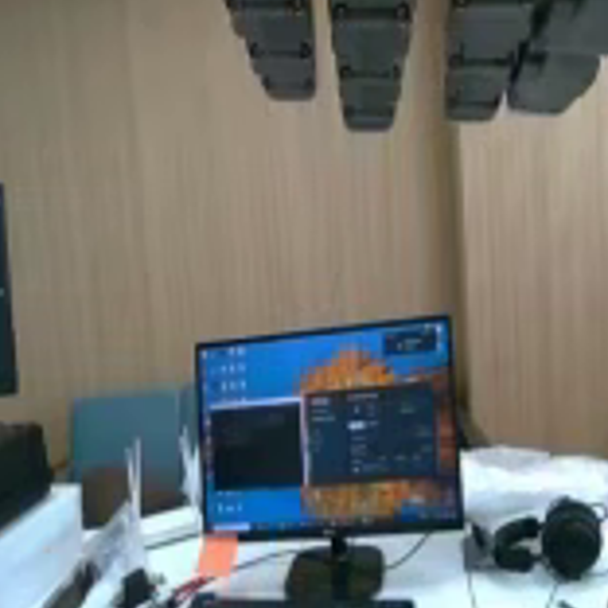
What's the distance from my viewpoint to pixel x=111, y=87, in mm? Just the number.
2913
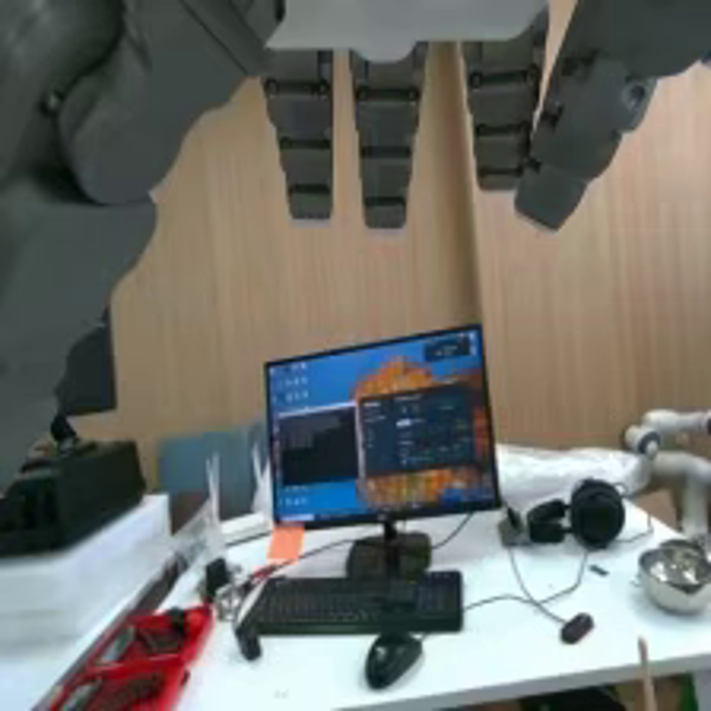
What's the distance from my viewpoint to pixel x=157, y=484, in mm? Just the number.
2802
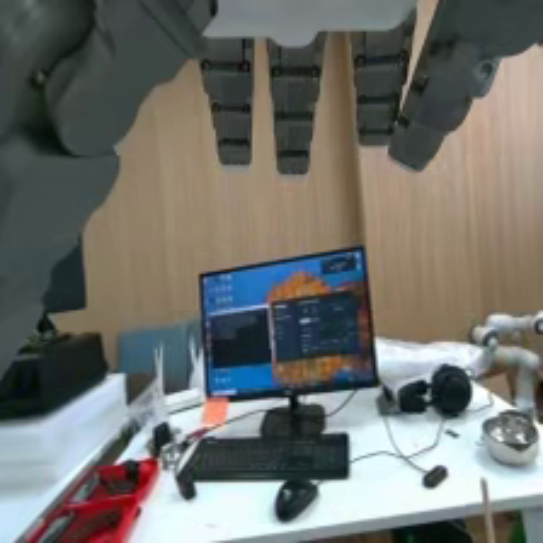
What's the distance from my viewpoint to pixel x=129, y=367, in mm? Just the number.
2709
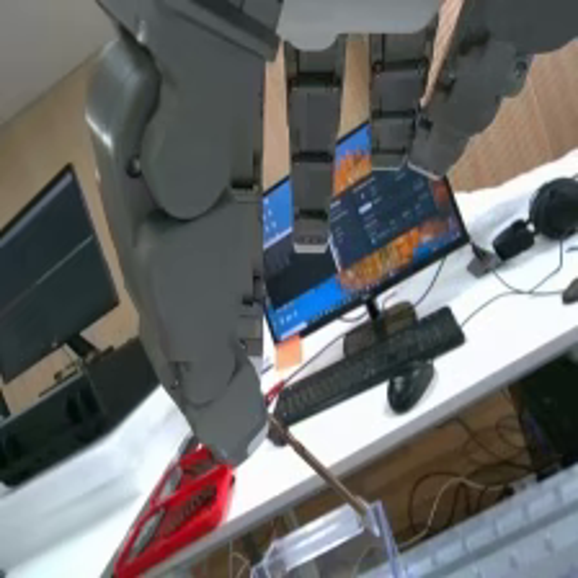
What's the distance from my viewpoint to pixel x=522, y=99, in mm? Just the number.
2324
